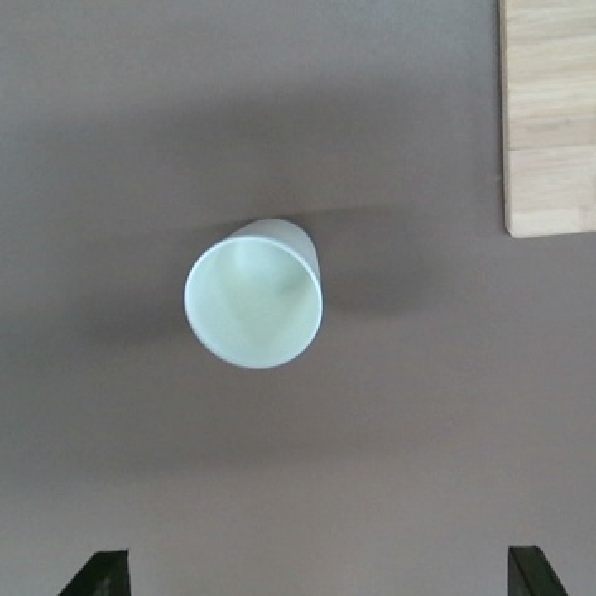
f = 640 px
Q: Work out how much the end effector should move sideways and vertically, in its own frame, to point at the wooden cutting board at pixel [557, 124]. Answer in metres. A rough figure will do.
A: right: 0.13 metres, then up: 0.15 metres
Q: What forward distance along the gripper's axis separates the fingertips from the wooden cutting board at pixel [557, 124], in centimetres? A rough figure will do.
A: 23 centimetres
